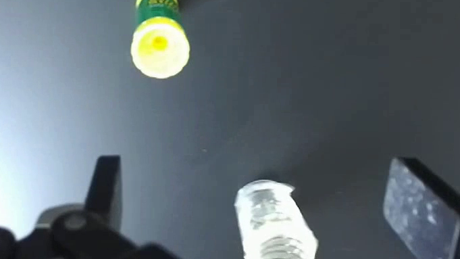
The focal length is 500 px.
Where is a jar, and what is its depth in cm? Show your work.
Position in the image: (273, 224)
Opposite edges: (241, 240), (308, 227)
Size in the image = sqrt((308 - 241)^2 + (240 - 227)^2) = 68 px
Actual size ≈ 5.4 cm
Depth = focal length * actual size / size in the image = 500 * 5.4 / 68 = 39.7 cm
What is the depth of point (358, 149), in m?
0.43
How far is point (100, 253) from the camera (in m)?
0.10
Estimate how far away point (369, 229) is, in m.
0.47
